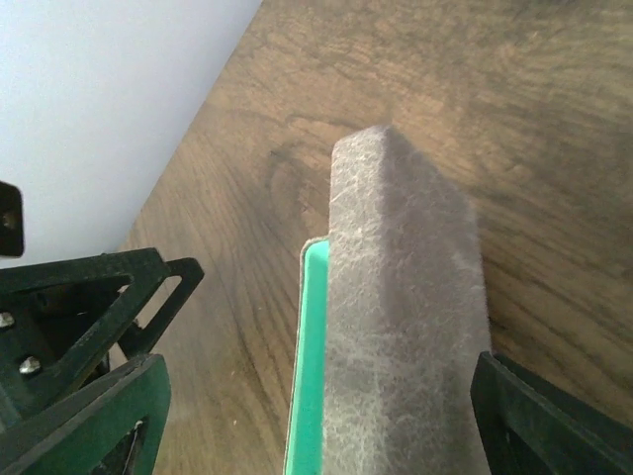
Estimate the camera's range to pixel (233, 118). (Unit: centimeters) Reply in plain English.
Around 37.3 centimeters.
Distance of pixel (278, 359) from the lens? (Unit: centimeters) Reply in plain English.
It's roughly 21.8 centimeters from the lens.
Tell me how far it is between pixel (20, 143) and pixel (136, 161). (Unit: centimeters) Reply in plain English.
Just about 12.6 centimeters.
